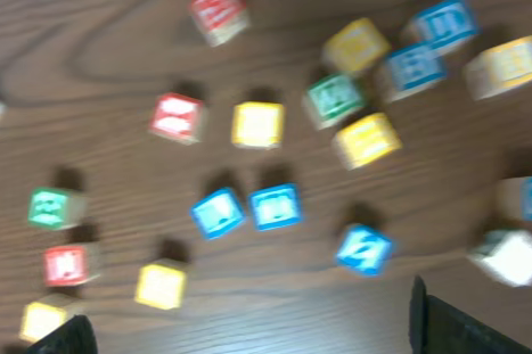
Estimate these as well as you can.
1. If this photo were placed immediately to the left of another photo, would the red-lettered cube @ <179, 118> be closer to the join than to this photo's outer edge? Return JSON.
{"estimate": "no"}
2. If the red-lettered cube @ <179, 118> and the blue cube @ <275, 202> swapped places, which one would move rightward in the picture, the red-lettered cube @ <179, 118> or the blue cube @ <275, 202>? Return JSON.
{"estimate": "the red-lettered cube"}
